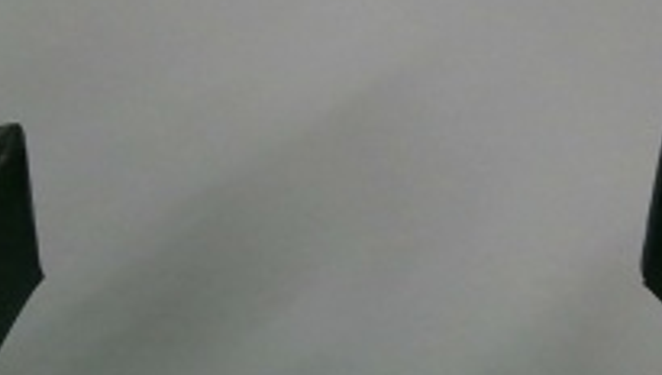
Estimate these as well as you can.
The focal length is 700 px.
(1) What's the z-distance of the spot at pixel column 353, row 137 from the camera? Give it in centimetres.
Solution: The camera is 16.4 centimetres from the spot at pixel column 353, row 137.
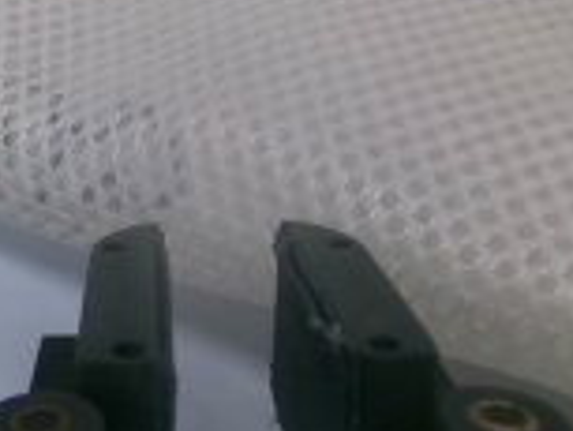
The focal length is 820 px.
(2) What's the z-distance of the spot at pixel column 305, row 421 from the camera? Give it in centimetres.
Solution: The camera is 8.8 centimetres from the spot at pixel column 305, row 421.
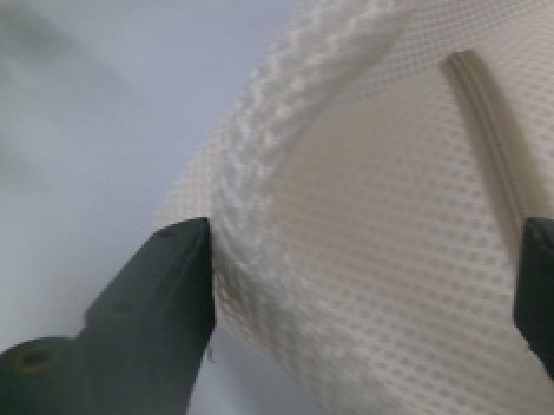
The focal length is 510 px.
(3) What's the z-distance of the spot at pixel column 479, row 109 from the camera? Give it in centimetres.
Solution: The camera is 19.4 centimetres from the spot at pixel column 479, row 109.
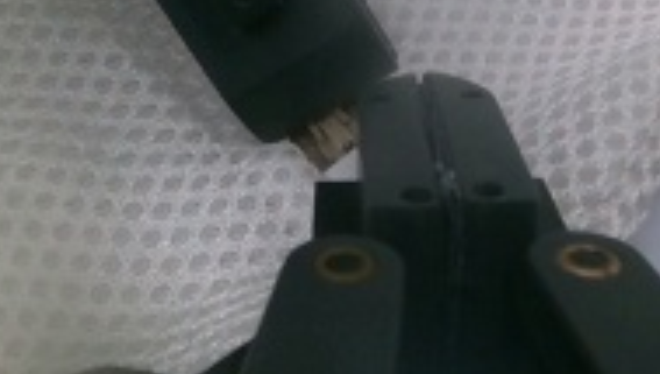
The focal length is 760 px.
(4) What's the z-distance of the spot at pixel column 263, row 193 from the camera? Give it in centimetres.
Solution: The camera is 9.9 centimetres from the spot at pixel column 263, row 193.
